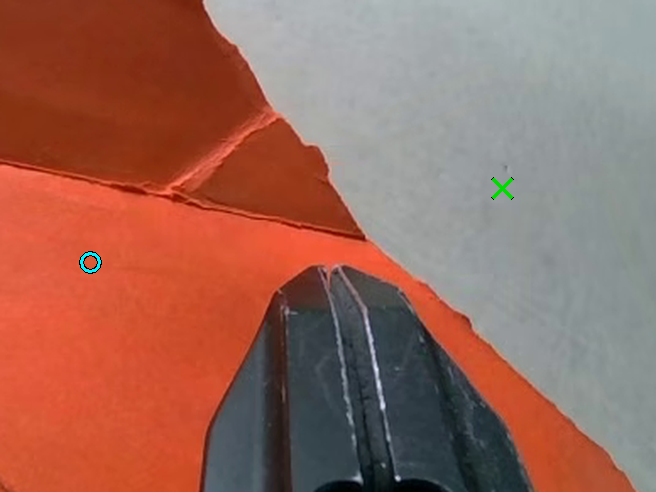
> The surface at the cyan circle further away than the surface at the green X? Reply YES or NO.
NO
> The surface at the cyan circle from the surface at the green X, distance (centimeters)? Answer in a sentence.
I'd say 10.1 centimetres.
